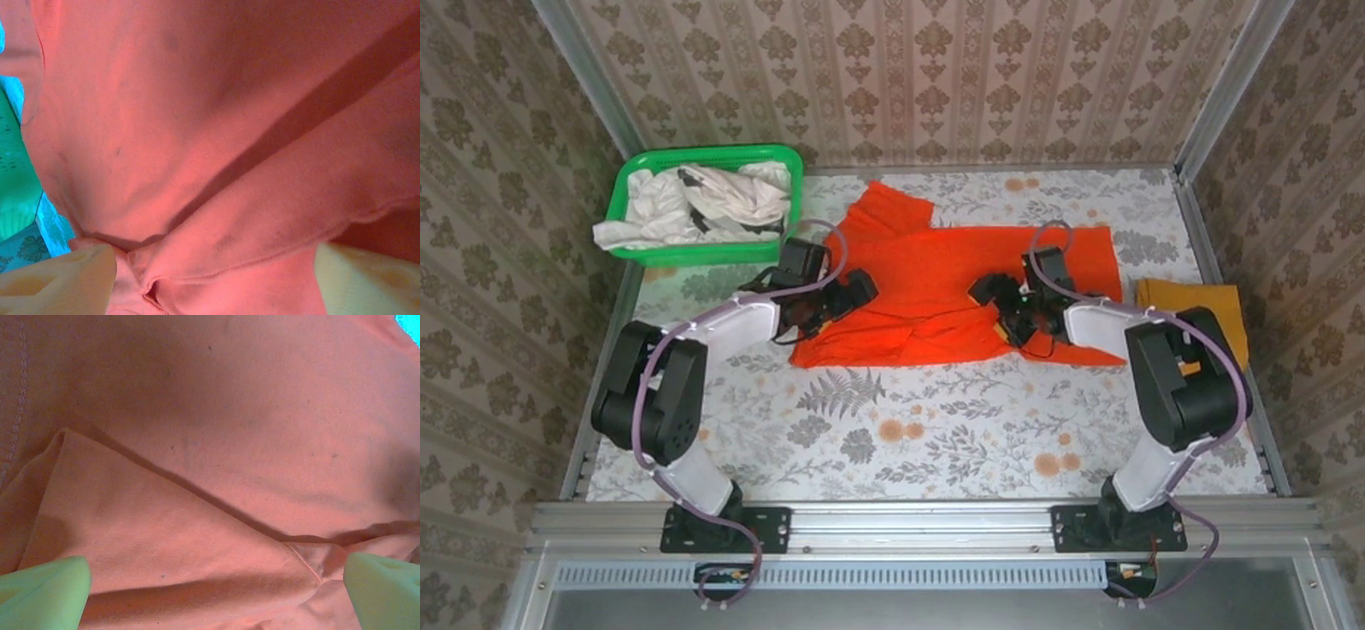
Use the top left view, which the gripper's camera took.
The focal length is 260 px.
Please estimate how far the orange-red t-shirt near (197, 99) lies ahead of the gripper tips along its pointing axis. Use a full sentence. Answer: Along where the gripper points, the separation between its tips and the orange-red t-shirt near (197, 99) is 5.5 cm.
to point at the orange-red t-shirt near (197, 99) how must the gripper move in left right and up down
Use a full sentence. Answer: Aligning the claw with the orange-red t-shirt near (197, 99) in the gripper frame takes 0.8 cm to the left and 4.5 cm up.
